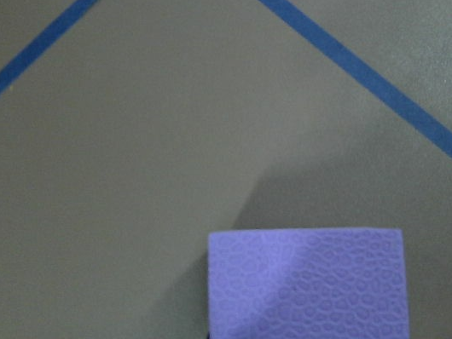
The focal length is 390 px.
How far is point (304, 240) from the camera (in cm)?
13.5
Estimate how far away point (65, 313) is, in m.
0.19
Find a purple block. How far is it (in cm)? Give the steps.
Position in the image: (325, 283)
Edge pixels: (209, 283), (405, 283)
Apparent size = 405 − 209 = 196 px
Actual size ≈ 6.6 cm
Depth = focal length × actual size ÷ apparent size = 390 × 6.6 ÷ 196 = 13.1 cm
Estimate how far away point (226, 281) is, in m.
0.13
